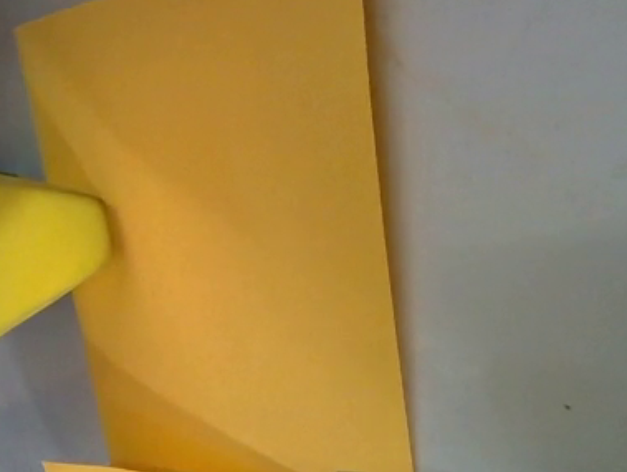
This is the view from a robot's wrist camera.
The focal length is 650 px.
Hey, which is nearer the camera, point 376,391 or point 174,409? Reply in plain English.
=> Point 376,391, it seems.
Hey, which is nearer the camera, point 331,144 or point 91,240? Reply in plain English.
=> Point 331,144, it seems.
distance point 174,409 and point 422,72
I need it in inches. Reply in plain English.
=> Around 3.7 in, point to point.
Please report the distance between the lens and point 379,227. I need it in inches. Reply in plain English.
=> Maybe 4.1 in.
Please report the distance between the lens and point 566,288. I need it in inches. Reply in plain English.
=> About 3.5 in.
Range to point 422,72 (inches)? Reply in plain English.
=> It's about 3.7 in away.
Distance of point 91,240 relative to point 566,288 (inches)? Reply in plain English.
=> Around 3.6 in.
